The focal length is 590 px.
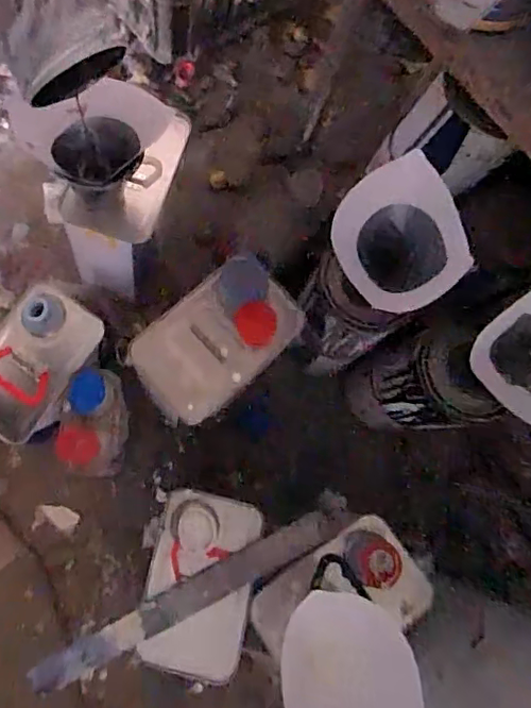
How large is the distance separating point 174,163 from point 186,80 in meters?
0.377

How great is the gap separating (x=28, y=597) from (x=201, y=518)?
0.285 m

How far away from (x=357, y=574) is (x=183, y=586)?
18.4 cm

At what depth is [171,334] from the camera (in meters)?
0.583

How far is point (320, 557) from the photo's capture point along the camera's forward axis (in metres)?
0.678

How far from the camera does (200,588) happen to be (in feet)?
2.153

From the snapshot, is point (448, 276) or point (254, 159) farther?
point (254, 159)

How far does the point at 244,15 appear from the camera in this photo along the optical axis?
2.963 ft

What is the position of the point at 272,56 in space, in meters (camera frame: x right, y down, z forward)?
(0.009, -0.491, 0.935)

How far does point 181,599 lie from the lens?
65.0 cm

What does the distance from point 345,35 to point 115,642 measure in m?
0.901

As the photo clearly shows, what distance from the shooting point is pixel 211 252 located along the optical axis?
33.09 inches

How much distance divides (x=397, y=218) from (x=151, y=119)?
23.6 cm

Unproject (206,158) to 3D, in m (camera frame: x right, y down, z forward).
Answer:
(-0.096, -0.311, 0.904)

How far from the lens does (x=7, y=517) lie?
30.27 inches

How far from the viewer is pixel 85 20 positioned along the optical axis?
1.236 feet

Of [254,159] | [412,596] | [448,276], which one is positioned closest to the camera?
[448,276]

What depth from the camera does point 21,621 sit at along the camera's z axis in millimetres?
732

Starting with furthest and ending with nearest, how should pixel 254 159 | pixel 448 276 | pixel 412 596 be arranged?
pixel 254 159
pixel 412 596
pixel 448 276

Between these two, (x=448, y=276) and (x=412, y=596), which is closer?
(x=448, y=276)

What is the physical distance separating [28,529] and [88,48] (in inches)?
24.12

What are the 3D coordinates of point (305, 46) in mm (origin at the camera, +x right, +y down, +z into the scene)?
(62, -505, 933)
